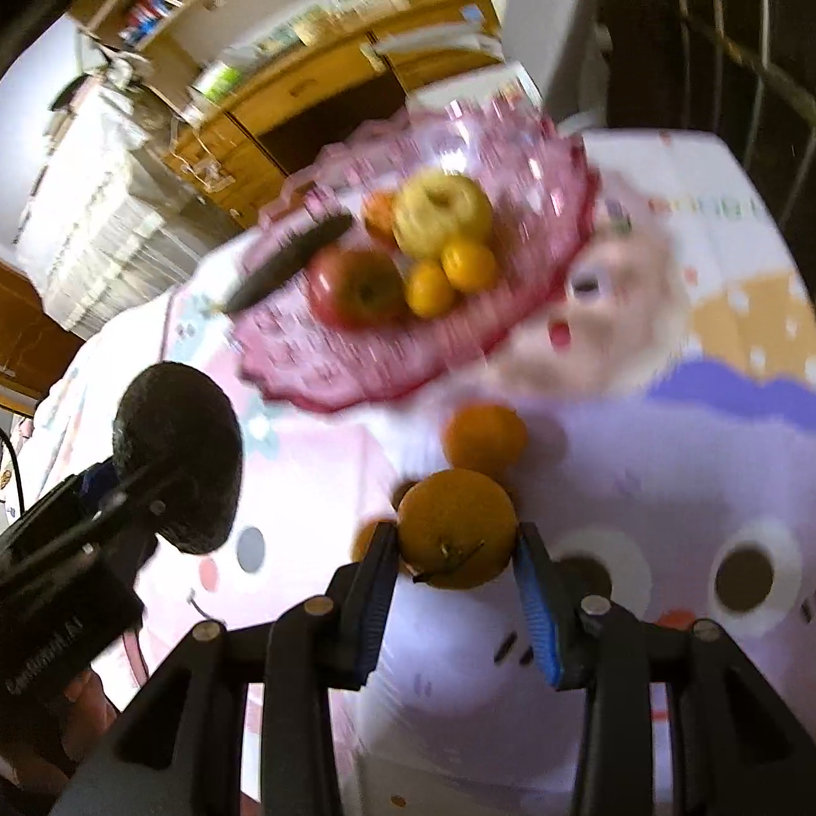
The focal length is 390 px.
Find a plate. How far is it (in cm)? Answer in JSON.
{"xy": [329, 371], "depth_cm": 22.9}
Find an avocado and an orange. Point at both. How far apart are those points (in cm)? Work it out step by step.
Avocado: at (178, 462), depth ≈ 9.3 cm
Orange: at (457, 529), depth ≈ 10.8 cm
Offset in the image plane ≈ 8.5 cm
Depth offset = 10.8 - 9.3 = 1.5 cm
Total distance = sqrt(offset in the image plane^2 + depth offset^2) = sqrt(8.5^2 + 1.5^2) = 8.6 cm
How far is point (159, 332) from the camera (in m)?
0.638
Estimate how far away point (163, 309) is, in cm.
67.9
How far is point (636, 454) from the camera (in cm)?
19.6
